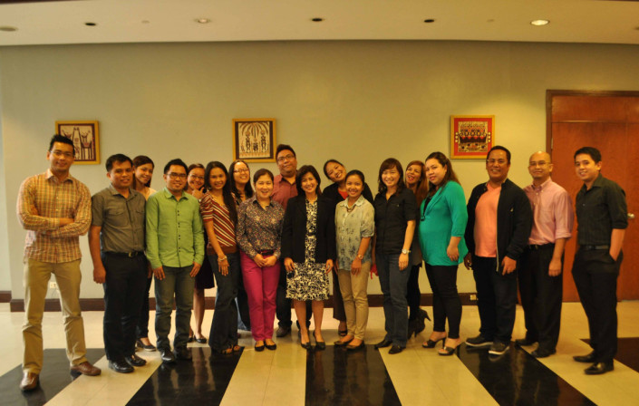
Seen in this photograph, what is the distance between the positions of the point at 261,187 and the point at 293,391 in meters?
1.46

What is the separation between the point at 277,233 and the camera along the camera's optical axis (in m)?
3.49

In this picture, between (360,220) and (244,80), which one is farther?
(244,80)

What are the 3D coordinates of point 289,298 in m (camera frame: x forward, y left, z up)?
(3.63, 0.24, -0.78)

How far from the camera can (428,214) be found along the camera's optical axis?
3.41 metres

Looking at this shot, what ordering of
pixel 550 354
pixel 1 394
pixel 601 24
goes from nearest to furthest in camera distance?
pixel 1 394 → pixel 550 354 → pixel 601 24

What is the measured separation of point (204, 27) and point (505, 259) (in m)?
3.38

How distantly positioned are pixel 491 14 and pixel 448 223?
6.67 ft

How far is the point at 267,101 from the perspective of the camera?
15.9 ft

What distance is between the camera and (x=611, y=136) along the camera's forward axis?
492 centimetres

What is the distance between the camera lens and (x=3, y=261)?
5.38 metres

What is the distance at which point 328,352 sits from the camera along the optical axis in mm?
3463

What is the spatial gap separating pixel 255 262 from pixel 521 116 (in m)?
3.41

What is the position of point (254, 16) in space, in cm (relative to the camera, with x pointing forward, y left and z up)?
(402, 59, 168)

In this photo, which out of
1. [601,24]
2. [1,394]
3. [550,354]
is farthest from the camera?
[601,24]

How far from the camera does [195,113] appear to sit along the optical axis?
4.87 m

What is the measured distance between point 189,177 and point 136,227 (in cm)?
73

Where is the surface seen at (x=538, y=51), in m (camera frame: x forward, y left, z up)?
(4.88, -2.41, 1.67)

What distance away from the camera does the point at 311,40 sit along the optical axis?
15.8ft

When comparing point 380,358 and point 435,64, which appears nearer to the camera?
point 380,358

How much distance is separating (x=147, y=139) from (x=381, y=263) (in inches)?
118

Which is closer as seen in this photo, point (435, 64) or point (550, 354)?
point (550, 354)

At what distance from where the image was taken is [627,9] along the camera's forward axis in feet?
12.6
